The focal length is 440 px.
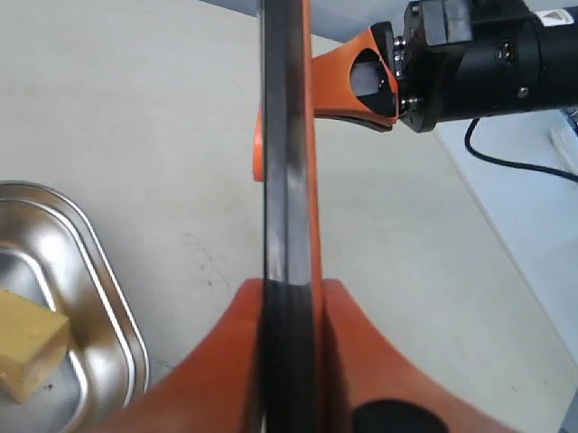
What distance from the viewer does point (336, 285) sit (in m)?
0.112

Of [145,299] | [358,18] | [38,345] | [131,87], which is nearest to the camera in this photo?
[38,345]

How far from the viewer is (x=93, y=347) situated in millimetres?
276

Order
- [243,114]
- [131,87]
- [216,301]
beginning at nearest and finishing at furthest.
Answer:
[216,301] → [131,87] → [243,114]

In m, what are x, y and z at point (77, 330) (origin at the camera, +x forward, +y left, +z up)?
(0.283, 0.133, -0.085)

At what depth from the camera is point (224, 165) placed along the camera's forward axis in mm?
469

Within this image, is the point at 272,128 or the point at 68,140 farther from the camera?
the point at 68,140

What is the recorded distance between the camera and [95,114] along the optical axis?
0.396 m

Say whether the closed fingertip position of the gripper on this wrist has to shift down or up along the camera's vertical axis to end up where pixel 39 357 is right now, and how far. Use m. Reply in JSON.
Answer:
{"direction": "down", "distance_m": 0.055}

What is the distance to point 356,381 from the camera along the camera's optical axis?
71 mm

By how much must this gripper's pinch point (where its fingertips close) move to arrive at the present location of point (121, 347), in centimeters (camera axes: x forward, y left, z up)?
(14.1, 9.9, -5.6)

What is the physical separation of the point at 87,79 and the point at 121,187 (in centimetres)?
11.3

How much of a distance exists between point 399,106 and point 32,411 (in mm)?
277

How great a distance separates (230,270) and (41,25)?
0.922 feet

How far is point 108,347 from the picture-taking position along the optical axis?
267 millimetres

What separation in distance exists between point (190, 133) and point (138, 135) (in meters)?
0.060

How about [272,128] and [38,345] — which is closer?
[272,128]

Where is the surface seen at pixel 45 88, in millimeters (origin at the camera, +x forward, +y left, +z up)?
(376, 203, 90)

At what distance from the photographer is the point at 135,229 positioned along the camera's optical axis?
0.363 meters

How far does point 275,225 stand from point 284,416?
3.6 cm

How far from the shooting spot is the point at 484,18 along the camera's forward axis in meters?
0.241

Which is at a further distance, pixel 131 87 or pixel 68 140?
pixel 131 87

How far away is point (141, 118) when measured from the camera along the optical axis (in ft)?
1.404

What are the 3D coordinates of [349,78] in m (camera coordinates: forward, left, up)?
(0.257, -0.036, 0.069)

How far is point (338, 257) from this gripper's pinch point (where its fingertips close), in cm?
38.2

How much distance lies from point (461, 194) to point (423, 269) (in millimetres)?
280

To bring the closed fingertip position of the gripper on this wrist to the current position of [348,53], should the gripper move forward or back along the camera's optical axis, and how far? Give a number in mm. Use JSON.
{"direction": "forward", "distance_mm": 134}
